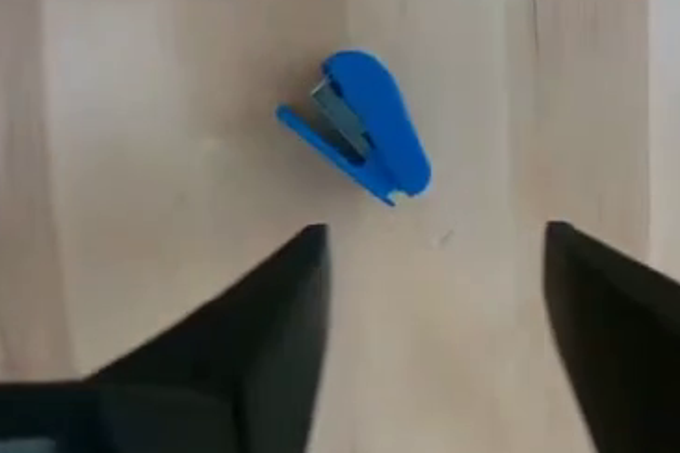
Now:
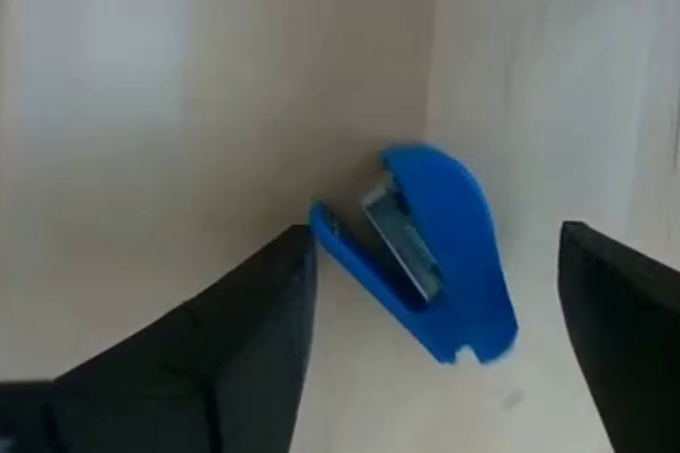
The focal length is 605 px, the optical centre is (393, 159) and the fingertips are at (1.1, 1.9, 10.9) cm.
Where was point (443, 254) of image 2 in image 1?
[370, 123]
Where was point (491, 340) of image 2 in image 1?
[414, 181]
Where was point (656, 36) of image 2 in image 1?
out of view
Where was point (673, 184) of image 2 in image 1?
[537, 60]
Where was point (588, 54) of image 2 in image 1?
out of view
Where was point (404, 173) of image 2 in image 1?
[337, 71]
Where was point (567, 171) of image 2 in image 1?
[456, 56]
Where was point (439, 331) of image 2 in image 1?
[376, 178]
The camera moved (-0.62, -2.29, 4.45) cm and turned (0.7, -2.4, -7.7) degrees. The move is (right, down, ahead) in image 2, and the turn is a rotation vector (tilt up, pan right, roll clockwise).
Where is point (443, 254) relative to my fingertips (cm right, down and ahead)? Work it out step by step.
Same point in image 1: (370, 123)
Lens distortion: small
Corrected for the turn = (370, 123) rotated by (-0.7, 2.4, 7.7) degrees = (400, 129)
Disparity in y = 129 - 254 = -125 px
Pixels from centre = 129 - 159 = -30 px
Depth = (focal length * move down - pixels from centre * move ahead) / disparity = (605 * (-2.29) - (-30) * 4.45) / (-125) = (-1385.45 - (-133.5)) / (-125) = -1251.95 / (-125) = 10.0 cm
Right of the camera = (x - centre x) * depth / focal length = (443 - 393) * 10.0 / 605 = 0.8 cm
Down from the camera = (y - centre y) * depth / focal length = (254 - 159) * 10.0 / 605 = 1.6 cm
From the fingertips = (right, down, depth) - fingertips = (0.8, 1.6, 10.0) - (1.1, 1.9, 10.9) = (-0.3, -0.3, -0.9) cm
If I closed now, would that point be between the fingertips? yes
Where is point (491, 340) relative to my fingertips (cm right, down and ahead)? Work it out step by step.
Same point in image 1: (414, 181)
Lens distortion: small
Corrected for the turn = (414, 181) rotated by (-0.7, 2.4, 7.7) degrees = (436, 193)
Disparity in y = 193 - 340 = -147 px
Pixels from centre = 193 - 159 = 34 px
Depth = (focal length * move down - pixels from centre * move ahead) / disparity = (605 * (-2.29) - 34 * 4.45) / (-147) = (-1385.45 - 151.3) / (-147) = -1536.75 / (-147) = 10.5 cm
Right of the camera = (x - centre x) * depth / focal length = (491 - 393) * 10.5 / 605 = 1.7 cm
Down from the camera = (y - centre y) * depth / focal length = (340 - 159) * 10.5 / 605 = 3.1 cm
From the fingertips = (right, down, depth) - fingertips = (1.7, 3.1, 10.5) - (1.1, 1.9, 10.9) = (0.6, 1.2, -0.4) cm
If I closed now, would that point be between the fingertips? maybe
